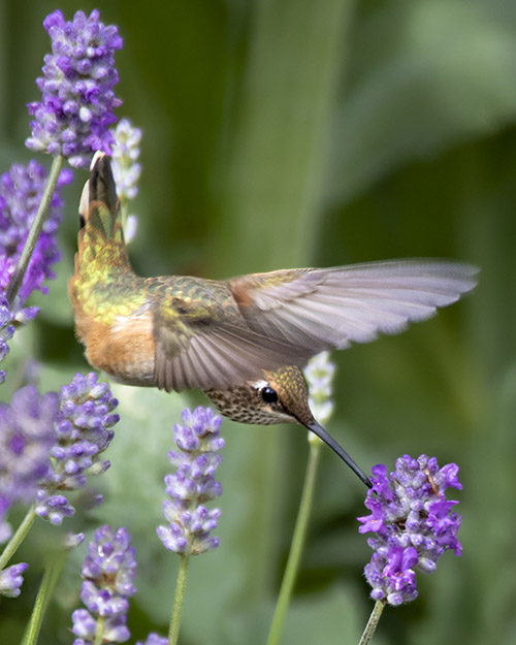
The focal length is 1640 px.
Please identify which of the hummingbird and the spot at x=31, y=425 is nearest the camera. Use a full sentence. In this photo, of the hummingbird and the spot at x=31, y=425, the one closer to the camera is the spot at x=31, y=425.
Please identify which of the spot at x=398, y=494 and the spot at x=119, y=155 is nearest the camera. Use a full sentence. In this photo, of the spot at x=398, y=494 and the spot at x=119, y=155, the one closer to the camera is the spot at x=398, y=494.
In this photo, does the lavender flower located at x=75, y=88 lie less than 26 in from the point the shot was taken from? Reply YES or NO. YES
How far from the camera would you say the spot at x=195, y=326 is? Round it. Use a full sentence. The scene depth at the spot at x=195, y=326 is 11 in.
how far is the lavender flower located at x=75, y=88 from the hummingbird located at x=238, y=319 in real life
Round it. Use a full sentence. From the hummingbird located at x=238, y=319 to the lavender flower located at x=75, y=88 it is 2 in.
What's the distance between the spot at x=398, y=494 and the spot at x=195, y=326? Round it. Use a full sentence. The estimated distance from the spot at x=195, y=326 to the spot at x=398, y=494 is 2 in.
